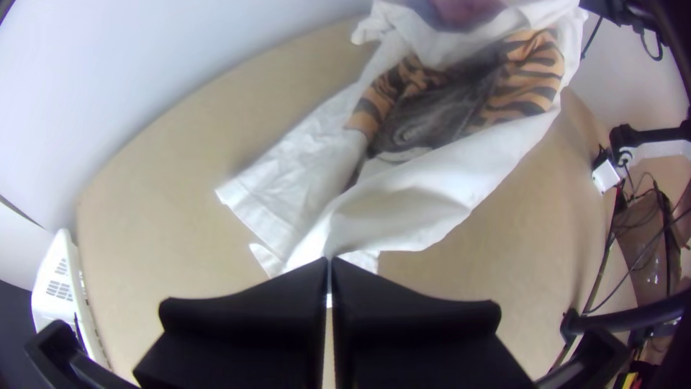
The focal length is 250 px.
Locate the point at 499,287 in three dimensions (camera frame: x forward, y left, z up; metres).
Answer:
(0.239, -0.211, -0.109)

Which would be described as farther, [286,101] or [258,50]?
[258,50]

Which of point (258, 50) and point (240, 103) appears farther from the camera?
point (258, 50)

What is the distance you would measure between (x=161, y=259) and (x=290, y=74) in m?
0.371

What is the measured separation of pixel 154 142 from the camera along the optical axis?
1.209 ft

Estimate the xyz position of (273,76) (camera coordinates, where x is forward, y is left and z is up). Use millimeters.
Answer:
(408, 99, 224)

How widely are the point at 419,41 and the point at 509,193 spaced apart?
30.7 cm

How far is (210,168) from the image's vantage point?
0.332 metres

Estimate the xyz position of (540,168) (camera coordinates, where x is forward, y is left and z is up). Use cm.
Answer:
(30.1, -35.5, 5.2)

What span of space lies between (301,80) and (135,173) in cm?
34.3

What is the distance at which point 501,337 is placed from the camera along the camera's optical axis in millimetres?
213

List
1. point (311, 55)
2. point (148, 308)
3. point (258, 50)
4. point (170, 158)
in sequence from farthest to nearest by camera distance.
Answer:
point (258, 50) → point (311, 55) → point (170, 158) → point (148, 308)

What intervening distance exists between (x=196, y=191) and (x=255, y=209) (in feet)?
0.413

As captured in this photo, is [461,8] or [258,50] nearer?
[461,8]

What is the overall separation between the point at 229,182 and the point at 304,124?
0.412 ft

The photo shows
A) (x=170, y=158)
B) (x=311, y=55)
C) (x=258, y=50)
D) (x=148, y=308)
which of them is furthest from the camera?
(x=258, y=50)

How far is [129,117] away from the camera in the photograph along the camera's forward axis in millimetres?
488

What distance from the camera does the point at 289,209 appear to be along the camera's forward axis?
0.252 metres

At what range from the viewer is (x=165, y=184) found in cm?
32.8

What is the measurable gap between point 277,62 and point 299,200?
1.075ft

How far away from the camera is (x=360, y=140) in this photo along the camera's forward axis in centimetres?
28.8

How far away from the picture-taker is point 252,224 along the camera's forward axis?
25.0 centimetres

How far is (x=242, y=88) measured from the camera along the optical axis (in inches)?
15.79
